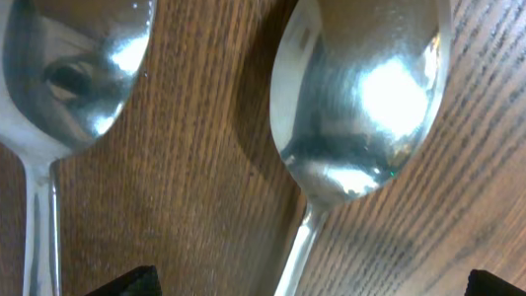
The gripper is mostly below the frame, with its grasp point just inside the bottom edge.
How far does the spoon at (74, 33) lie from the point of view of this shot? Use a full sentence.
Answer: The picture puts the spoon at (74, 33) at a depth of 71 mm.
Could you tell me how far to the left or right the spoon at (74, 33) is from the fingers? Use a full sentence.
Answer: The off-center distance of the spoon at (74, 33) from the gripper centerline is 52 mm left.
